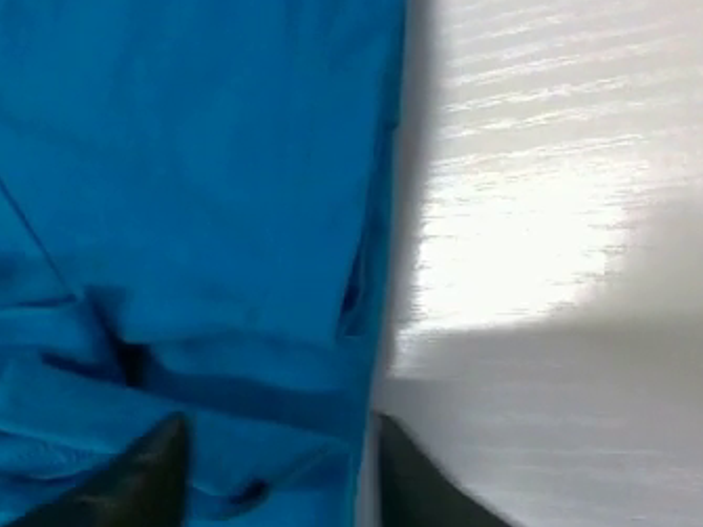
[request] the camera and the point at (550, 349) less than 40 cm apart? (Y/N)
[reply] Y
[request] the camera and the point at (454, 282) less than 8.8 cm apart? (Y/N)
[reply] N
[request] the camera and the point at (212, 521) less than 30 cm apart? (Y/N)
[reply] Y
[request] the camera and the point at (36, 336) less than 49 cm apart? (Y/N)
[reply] Y
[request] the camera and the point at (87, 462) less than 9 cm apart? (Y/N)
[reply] N
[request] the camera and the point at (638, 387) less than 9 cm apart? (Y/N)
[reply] N
